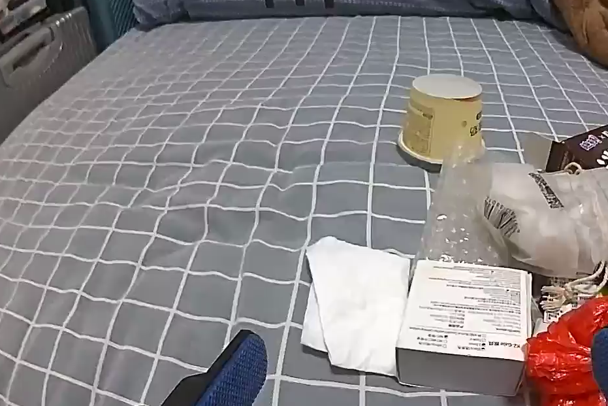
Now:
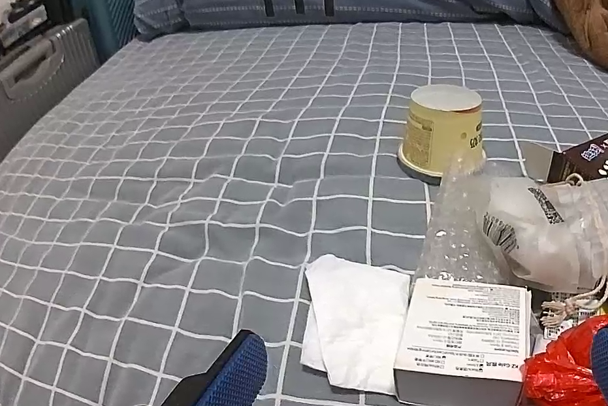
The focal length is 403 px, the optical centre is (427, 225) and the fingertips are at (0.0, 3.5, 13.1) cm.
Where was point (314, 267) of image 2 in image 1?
[315, 248]
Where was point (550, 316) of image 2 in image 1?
[549, 301]
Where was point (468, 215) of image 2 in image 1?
[468, 200]
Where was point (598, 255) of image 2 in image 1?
[597, 241]
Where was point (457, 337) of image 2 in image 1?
[459, 317]
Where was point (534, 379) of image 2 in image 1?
[536, 358]
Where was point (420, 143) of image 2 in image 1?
[421, 130]
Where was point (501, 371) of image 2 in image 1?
[503, 350]
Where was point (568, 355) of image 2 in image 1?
[569, 336]
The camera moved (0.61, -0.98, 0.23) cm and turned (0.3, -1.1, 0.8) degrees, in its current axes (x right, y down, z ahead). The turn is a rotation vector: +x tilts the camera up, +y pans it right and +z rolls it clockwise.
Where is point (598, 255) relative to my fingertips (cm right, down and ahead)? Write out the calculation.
In image 1: (597, 241)
Lens distortion: too large to triangulate
Depth ≈ 25.3 cm
Right of the camera ≈ 11.5 cm
Down from the camera ≈ 2.1 cm
Offset = (right, down, depth) - fingertips = (11.5, 2.1, 25.3) - (0.0, 3.5, 13.1) = (11.5, -1.4, 12.2) cm
Between the fingers? no
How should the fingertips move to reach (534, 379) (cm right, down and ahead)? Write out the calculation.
In image 1: (536, 358)
Lens distortion: too large to triangulate
Depth ≈ 18.7 cm
Right of the camera ≈ 5.4 cm
Down from the camera ≈ 7.8 cm
Offset = (right, down, depth) - fingertips = (5.4, 7.8, 18.7) - (0.0, 3.5, 13.1) = (5.4, 4.3, 5.6) cm
Between the fingers? no
